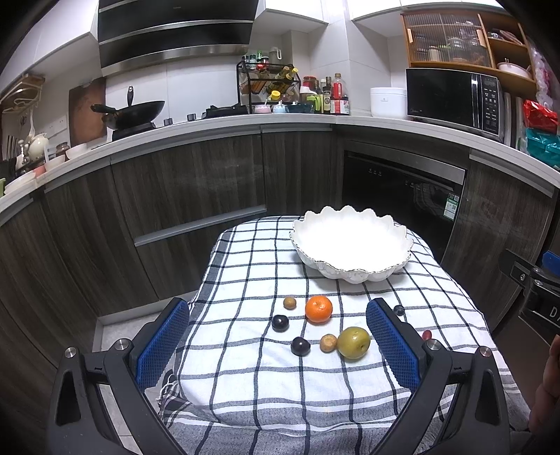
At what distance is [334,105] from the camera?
93.3 cm

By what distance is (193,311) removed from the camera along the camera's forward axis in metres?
0.359

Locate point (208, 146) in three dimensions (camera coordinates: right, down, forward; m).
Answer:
(-0.257, -0.340, 0.715)

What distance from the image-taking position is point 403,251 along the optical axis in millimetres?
428

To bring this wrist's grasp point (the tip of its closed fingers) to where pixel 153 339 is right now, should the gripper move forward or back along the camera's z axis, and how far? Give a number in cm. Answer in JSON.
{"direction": "back", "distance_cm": 6.0}

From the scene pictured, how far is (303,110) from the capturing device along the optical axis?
910 millimetres

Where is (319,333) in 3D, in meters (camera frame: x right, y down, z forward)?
(0.068, 0.154, 0.319)

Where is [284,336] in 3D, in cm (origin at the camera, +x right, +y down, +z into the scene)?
(1.1, 15.6, 31.9)

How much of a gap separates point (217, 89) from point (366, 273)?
51.78 inches

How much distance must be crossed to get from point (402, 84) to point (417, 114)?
0.535 meters

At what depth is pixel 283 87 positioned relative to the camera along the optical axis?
107.7cm

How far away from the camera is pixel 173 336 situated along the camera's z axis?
0.284 feet

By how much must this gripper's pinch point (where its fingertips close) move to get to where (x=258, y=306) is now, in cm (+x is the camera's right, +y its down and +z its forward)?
(-3.5, 9.0, 24.7)

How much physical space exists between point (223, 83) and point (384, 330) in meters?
1.445

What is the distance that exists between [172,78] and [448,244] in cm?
158.6

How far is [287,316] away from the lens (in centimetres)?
35.6

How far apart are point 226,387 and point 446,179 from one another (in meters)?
0.792

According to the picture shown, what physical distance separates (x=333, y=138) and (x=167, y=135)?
0.736 meters

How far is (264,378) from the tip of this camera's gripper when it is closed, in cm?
20.0

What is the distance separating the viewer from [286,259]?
50.2cm

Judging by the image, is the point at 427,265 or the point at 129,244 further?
the point at 129,244

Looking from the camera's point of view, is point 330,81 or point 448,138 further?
point 330,81

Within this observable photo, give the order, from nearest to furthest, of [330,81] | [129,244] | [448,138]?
[448,138] → [129,244] → [330,81]

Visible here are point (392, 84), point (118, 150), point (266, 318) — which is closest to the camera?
point (266, 318)

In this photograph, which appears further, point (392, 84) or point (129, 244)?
point (392, 84)

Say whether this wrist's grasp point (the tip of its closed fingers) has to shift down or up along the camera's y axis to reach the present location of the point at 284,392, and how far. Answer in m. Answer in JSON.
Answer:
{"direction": "down", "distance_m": 0.168}

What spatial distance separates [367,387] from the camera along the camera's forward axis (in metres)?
0.221
